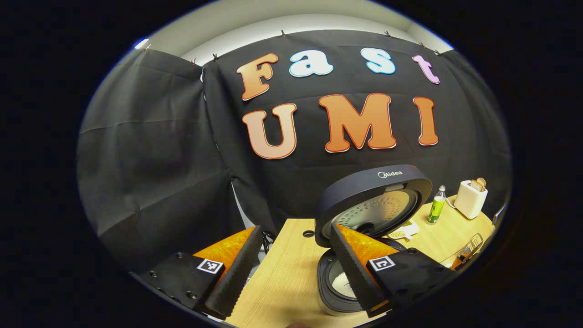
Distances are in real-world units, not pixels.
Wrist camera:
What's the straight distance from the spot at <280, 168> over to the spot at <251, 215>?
I'd say 523 millimetres.
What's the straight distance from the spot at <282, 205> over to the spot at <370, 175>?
I'd say 815 millimetres.
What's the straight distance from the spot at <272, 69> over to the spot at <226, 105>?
I'd say 417 millimetres.
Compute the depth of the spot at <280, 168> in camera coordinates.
Roughly 827 millimetres from the viewpoint.
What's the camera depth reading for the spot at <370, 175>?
Its depth is about 174 millimetres.
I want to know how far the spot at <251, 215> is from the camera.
About 1026 millimetres from the camera.
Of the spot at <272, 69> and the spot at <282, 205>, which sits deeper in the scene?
I think the spot at <282, 205>.
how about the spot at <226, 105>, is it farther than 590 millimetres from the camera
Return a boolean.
True
